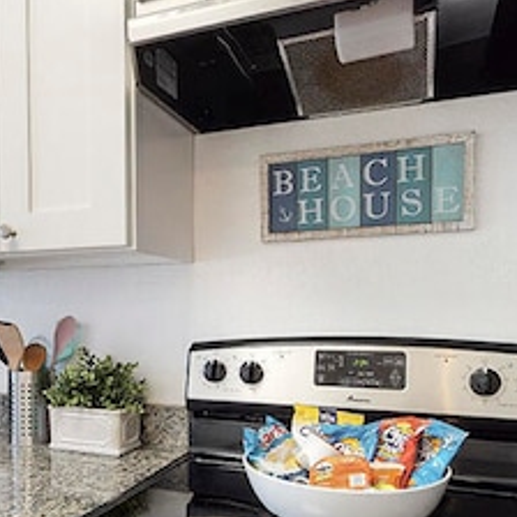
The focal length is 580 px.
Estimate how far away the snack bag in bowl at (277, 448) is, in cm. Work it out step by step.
Opposite edges: (242, 448), (297, 448)
Actual size ≈ 9.3 cm
Size in the image = 297 − 242 = 55 px
Depth = focal length × actual size ÷ size in the image = 580 × 9.3 ÷ 55 = 98.1 cm
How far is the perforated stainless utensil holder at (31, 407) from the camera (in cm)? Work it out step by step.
Opposite edges: (28, 371), (28, 445)
Actual size ≈ 19.1 cm
Size in the image = 445 − 371 = 74 px
Depth = focal length × actual size ÷ size in the image = 580 × 19.1 ÷ 74 = 149.7 cm
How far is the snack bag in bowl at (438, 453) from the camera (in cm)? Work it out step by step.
Opposite edges: (444, 421), (411, 488)
Actual size ≈ 11.8 cm
Size in the image = √((444 − 411)² + (488 − 421)²) = 75 px
Depth = focal length × actual size ÷ size in the image = 580 × 11.8 ÷ 75 = 91.3 cm
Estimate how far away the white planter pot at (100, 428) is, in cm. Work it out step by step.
Opposite edges: (49, 428), (141, 433)
Actual size ≈ 22.0 cm
Size in the image = √((141 − 49)² + (433 − 428)²) = 92 px
Depth = focal length × actual size ÷ size in the image = 580 × 22.0 ÷ 92 = 138.7 cm
